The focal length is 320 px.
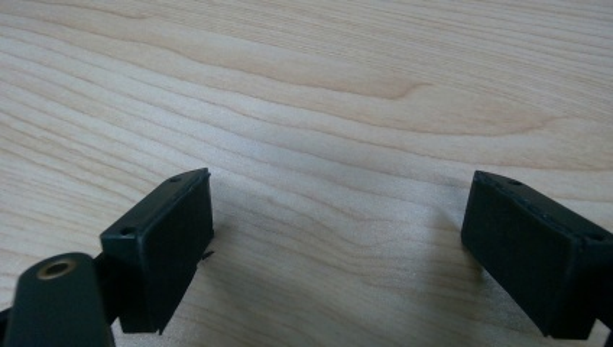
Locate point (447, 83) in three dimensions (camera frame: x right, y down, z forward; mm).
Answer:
(61, -39, 134)

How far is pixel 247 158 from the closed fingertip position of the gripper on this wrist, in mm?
33

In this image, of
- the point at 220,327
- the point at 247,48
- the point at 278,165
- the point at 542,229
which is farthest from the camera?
the point at 247,48

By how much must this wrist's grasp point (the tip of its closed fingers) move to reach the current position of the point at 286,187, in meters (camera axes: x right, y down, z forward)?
(-0.016, -0.002, 0.001)

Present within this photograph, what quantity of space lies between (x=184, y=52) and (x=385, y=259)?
123mm

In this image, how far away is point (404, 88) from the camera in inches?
5.23

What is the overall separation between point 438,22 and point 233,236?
5.40 inches

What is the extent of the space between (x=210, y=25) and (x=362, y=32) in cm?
7.3

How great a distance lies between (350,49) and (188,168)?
0.289 ft

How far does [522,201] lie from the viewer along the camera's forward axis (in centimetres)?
7.1

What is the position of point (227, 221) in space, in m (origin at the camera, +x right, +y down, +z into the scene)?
(-0.027, 0.017, 0.107)

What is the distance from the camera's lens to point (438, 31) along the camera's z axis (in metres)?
0.15

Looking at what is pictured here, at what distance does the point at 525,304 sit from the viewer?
0.07 metres

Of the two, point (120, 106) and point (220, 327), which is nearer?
point (220, 327)

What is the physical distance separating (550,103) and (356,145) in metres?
0.09

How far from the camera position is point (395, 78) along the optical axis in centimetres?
13.5

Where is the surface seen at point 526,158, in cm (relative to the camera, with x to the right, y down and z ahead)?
(8.4, -0.6, 11.8)

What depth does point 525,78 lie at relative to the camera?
135mm

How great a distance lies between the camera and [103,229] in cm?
10.6

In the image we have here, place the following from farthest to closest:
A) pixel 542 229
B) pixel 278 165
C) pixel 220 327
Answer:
1. pixel 278 165
2. pixel 220 327
3. pixel 542 229

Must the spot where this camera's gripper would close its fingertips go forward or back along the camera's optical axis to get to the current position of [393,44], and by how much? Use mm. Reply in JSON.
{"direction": "forward", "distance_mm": 32}

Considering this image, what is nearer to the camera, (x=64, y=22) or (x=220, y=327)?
(x=220, y=327)

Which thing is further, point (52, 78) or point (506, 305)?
point (52, 78)

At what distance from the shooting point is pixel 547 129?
0.12 m

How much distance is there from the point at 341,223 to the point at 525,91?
99 millimetres

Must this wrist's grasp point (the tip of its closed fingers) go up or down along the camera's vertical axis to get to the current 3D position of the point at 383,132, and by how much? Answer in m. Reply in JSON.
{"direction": "up", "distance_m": 0.023}

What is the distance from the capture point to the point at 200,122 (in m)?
0.12
